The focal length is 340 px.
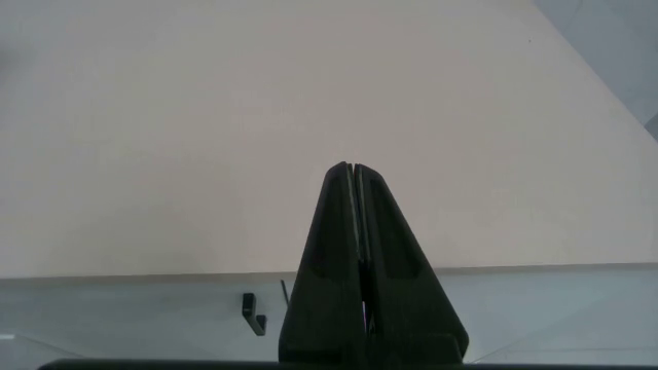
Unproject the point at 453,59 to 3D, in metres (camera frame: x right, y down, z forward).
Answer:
(0.160, -0.158, 0.422)

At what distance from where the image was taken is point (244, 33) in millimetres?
454

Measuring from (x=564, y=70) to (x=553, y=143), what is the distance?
131 millimetres

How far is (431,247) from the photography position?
0.279 metres

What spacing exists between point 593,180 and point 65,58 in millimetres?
610

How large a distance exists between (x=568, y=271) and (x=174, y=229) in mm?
338

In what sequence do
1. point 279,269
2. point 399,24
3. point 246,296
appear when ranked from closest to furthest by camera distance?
point 279,269 < point 246,296 < point 399,24

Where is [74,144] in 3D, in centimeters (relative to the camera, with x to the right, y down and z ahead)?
(-25.3, -4.0, 33.4)

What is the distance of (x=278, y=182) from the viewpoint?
1.029 feet

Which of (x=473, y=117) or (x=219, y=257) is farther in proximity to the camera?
(x=473, y=117)

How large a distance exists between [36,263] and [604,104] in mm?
573

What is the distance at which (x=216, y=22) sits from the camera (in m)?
0.470

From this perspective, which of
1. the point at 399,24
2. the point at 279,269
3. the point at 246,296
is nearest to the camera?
the point at 279,269

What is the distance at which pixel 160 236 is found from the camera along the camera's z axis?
28.1 cm

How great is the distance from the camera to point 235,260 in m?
0.274

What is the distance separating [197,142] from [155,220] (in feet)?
0.298

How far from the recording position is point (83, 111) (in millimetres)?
361

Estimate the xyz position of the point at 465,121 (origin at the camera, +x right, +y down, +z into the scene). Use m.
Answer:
(0.148, -0.067, 0.359)

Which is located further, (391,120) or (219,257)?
(391,120)

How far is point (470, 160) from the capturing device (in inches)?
12.95

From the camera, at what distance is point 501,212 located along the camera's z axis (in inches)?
11.70

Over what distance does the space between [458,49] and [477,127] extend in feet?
0.463
